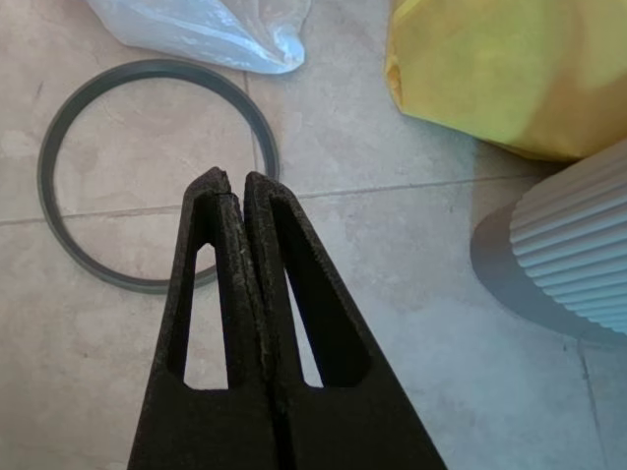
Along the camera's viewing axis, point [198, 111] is 68.1 cm out.
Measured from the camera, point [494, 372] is 68.6 cm away.
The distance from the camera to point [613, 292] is 53.9 cm.
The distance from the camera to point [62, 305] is 62.0 cm.
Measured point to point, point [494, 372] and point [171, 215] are 36.6 cm apart.
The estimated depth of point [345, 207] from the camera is 68.9 cm.
